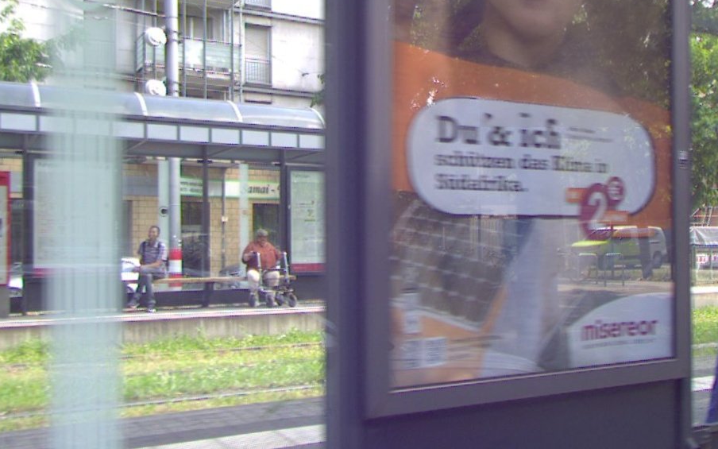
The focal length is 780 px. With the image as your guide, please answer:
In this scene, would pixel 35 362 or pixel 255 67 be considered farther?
pixel 255 67

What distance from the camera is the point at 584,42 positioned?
2564 millimetres

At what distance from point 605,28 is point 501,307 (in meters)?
0.99

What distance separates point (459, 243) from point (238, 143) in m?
11.5

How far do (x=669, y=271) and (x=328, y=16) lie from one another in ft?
4.88

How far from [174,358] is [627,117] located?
21.9ft

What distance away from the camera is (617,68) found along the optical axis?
2.69 meters

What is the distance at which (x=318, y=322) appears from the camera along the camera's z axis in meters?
11.5

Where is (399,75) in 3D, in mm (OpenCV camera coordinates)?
(120, -412, 2244)

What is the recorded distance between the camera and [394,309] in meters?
2.23

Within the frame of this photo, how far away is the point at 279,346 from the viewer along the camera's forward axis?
9.41 meters

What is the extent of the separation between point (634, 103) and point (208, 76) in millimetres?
26087

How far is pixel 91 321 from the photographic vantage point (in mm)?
10021

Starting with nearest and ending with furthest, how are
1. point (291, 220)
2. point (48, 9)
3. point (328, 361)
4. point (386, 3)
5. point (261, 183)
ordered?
1. point (48, 9)
2. point (386, 3)
3. point (328, 361)
4. point (291, 220)
5. point (261, 183)

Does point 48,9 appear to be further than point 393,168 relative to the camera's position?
No

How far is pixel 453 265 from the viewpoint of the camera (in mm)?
2360

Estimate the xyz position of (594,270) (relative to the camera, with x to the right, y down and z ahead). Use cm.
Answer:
(80, 15, 264)

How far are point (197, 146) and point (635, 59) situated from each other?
1094 centimetres

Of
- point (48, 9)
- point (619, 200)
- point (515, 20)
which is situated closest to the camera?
point (48, 9)

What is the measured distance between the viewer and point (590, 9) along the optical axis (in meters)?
2.58

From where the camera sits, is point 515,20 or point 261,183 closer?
point 515,20

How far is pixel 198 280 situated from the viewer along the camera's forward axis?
13.1m

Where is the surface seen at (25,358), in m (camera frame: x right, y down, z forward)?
(-3.66, 1.41, 8.68)
